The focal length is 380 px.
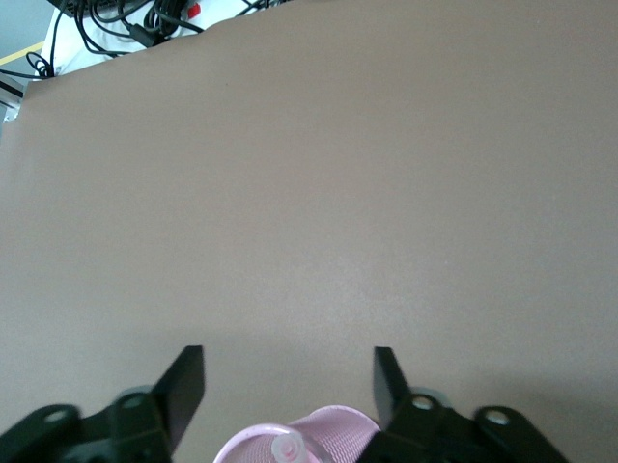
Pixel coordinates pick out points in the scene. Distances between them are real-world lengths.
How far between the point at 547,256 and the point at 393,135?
0.490 feet

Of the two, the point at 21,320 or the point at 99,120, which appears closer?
the point at 21,320

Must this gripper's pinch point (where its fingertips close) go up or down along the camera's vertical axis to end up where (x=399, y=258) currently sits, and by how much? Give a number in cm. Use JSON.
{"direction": "up", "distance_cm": 4.5}

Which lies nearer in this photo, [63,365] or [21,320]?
[63,365]

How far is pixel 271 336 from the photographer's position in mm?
318

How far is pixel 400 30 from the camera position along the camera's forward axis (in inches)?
13.43

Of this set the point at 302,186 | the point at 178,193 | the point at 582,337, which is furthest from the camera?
the point at 178,193

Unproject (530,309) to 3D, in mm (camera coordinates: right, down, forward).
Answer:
(144, 48, 244)

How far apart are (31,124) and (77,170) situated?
0.572 ft

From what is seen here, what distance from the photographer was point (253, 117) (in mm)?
390

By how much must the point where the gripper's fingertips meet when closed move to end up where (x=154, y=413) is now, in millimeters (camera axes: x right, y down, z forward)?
(-34, -12, -58)

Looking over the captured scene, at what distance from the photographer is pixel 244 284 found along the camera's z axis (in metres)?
0.343

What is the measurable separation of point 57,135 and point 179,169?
26.6 cm

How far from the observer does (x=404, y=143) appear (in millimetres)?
311

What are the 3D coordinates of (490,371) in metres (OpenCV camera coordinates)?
(0.118, 0.090, 0.245)

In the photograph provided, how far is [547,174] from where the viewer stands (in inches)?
10.23

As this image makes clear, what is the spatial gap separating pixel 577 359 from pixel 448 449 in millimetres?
179

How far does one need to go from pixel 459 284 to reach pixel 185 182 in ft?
0.969

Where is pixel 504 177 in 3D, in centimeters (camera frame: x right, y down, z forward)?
(14.1, -4.3, 27.1)

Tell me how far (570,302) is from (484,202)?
0.086 m

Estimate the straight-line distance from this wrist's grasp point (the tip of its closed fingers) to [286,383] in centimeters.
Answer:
15.0

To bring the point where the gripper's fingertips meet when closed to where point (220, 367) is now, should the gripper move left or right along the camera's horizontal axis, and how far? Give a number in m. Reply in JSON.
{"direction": "left", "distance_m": 0.071}

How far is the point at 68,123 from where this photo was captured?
1.766 feet

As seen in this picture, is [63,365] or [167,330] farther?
[63,365]

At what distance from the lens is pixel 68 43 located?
0.604m

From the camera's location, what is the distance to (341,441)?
0.698 ft

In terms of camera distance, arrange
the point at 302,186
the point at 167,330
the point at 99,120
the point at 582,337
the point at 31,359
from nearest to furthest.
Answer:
1. the point at 582,337
2. the point at 302,186
3. the point at 167,330
4. the point at 31,359
5. the point at 99,120
